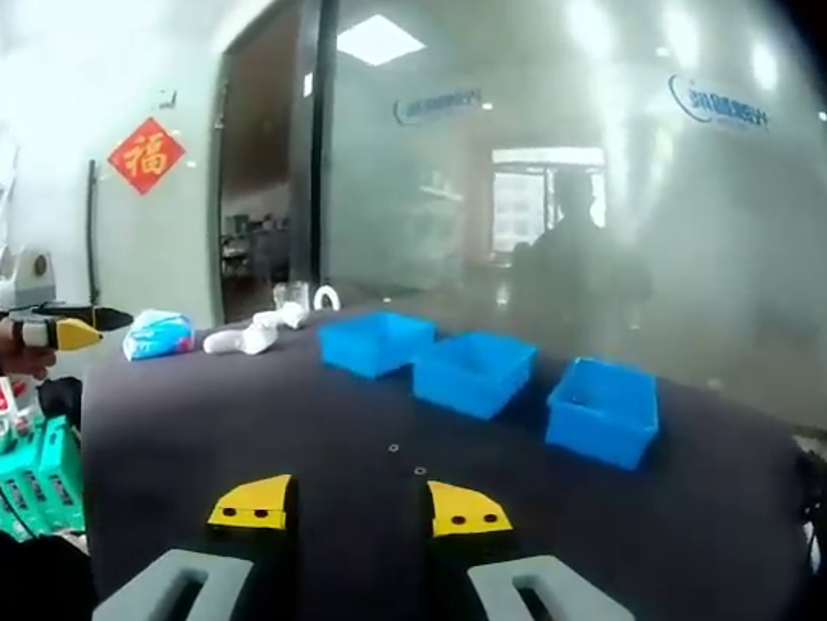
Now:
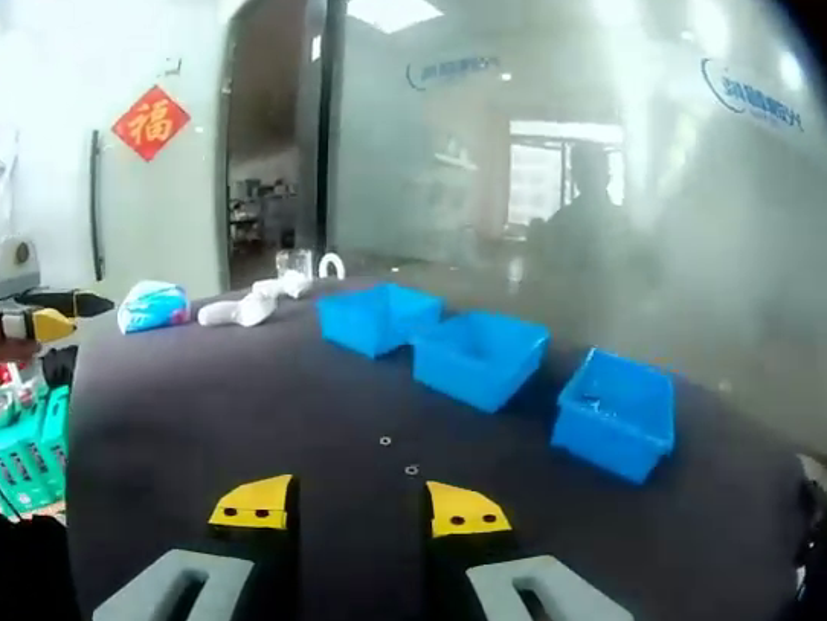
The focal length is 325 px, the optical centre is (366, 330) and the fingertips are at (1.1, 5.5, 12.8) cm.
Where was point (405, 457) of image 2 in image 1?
[410, 462]
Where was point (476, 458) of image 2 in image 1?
[476, 459]
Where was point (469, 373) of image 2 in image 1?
[464, 386]
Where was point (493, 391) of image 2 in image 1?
[488, 401]
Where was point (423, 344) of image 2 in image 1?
[421, 362]
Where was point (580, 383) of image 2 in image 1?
[568, 386]
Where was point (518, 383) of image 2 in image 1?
[510, 393]
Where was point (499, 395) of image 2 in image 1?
[494, 404]
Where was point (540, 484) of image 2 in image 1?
[538, 476]
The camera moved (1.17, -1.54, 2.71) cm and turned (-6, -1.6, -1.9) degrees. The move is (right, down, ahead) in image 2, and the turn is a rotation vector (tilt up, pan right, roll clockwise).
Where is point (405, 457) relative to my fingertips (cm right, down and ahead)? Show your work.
Match in image 1: (410, 462)
Lens distortion: small
Corrected for the turn = (410, 462) rotated by (6, 1.6, 1.9) degrees = (414, 426)
Disparity in y = 426 − 457 = -31 px
Pixels from centre = 426 − 330 = 96 px
Depth = (focal length × move down − pixels from centre × move ahead) / disparity = (325 × (-1.54) − 96 × 2.71) / (-31) = (-500.5 − 260.16) / (-31) = -760.66 / (-31) = 24.5 cm
Right of the camera ≈ 3.1 cm
Down from the camera ≈ 10.3 cm
From the fingertips = (right, down, depth) − fingertips = (3.1, 10.3, 24.5) − (1.1, 5.5, 12.8) = (2.0, 4.8, 11.7) cm
Between the fingers? no
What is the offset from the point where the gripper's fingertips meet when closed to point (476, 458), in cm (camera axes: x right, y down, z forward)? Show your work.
Match in image 1: (476, 459)
Lens distortion: large, but it has little effect on this depth
Corrected for the turn = (476, 459) rotated by (6, 1.6, 1.9) degrees = (478, 426)
Disparity in y = 426 − 458 = -32 px
Pixels from centre = 426 − 330 = 96 px
Depth = (focal length × move down − pixels from centre × move ahead) / disparity = (325 × (-1.54) − 96 × 2.71) / (-32) = (-500.5 − 260.16) / (-32) = -760.66 / (-32) = 23.8 cm
Right of the camera ≈ 8.9 cm
Down from the camera ≈ 10.4 cm
From the fingertips = (right, down, depth) − fingertips = (8.9, 10.4, 23.8) − (1.1, 5.5, 12.8) = (7.8, 4.9, 11.0) cm
Between the fingers? no
